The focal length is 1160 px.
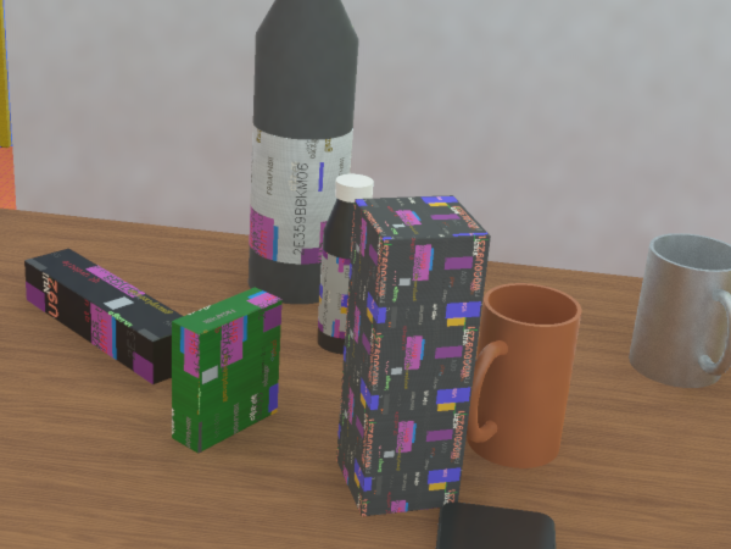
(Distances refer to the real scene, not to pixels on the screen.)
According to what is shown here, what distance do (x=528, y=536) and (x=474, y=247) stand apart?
0.636ft

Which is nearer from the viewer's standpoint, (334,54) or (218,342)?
(218,342)

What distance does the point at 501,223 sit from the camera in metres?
1.382

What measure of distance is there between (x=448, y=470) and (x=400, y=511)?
0.043 m

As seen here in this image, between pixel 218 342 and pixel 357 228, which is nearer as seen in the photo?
pixel 357 228

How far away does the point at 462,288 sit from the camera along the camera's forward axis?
2.342 feet

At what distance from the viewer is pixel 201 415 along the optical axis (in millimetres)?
810

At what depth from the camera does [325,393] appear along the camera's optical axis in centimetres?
90.9

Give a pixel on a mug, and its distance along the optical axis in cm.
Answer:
[687, 310], 92.9 cm

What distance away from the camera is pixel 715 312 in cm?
93.0

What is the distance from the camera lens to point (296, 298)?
1.045 meters

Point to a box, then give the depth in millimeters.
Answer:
[224,367], 813 millimeters

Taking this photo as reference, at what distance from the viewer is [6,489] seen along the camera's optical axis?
0.769 m

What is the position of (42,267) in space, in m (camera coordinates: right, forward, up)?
(-0.274, 0.989, 0.006)

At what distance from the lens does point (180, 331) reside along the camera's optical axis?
0.794 meters

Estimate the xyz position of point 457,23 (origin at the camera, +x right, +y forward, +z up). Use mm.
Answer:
(102, 1292, 278)

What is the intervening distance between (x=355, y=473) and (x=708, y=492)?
0.254 m

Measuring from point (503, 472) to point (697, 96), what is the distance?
0.639m
